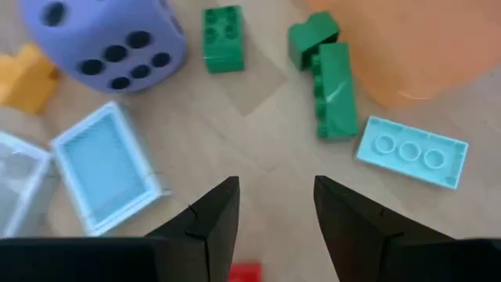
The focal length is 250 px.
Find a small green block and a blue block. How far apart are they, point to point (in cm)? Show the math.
Small green block: pixel (333, 88), depth ~ 16.3 cm
Blue block: pixel (415, 152), depth ~ 16.7 cm
Offset in the image plane ~ 7.0 cm
Depth offset = 16.7 - 16.3 = 0.4 cm
Distance = sqrt(offset in the image plane**2 + depth offset**2) = sqrt(7.0**2 + 0.4**2) = 7.0 cm
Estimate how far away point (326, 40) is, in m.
0.172
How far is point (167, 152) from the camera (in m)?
0.208
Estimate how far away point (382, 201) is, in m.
0.175
